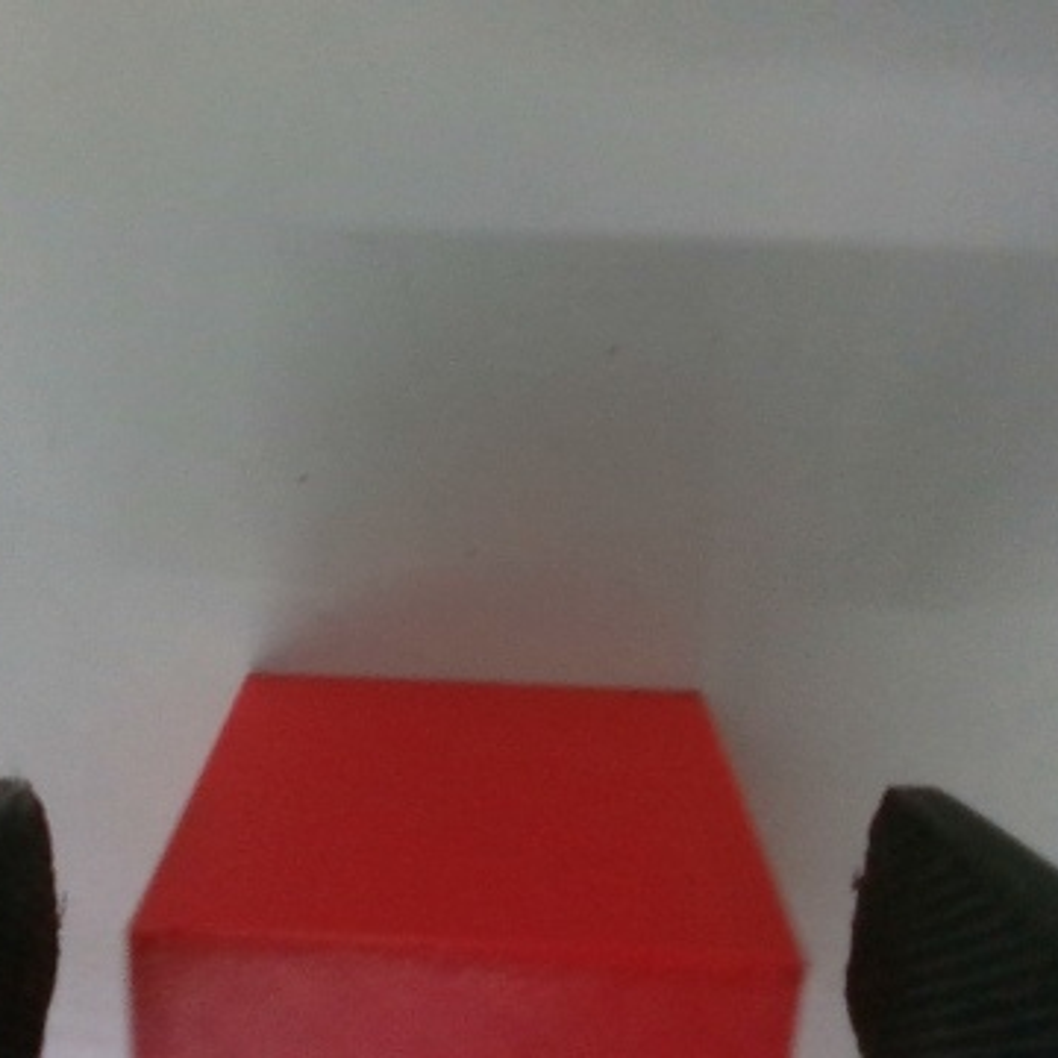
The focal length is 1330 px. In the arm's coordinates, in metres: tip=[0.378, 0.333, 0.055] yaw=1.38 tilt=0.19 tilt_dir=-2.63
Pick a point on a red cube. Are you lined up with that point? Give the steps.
Red cube: at (465, 865)
Where the gripper would land: (453, 880)
Gap right in the image ≈ 0.001 m
Gap up in the image ≈ 0.001 m
Image right, in the arm's axes = (cos(yaw), sin(yaw)) = (cos(1.38), sin(1.38)) = (0.190, 0.982)
Image up, in the arm's axes = (-sin(yaw), cos(yaw)) = (-0.982, 0.190)
Move = gap right × image right + gap up × image up = 0.001 × (0.190, 0.982) + 0.001 × (-0.982, 0.190) = (-0.001, 0.001) m
Target = tip + move = (0.378, 0.333) + (-0.001, 0.001) = (0.377, 0.334) m
Distance to move = √((-0.001)² + 0.001²) = 0.001 m
Lined up (within 0.02 m)? 0.001 < 0.02, so yes
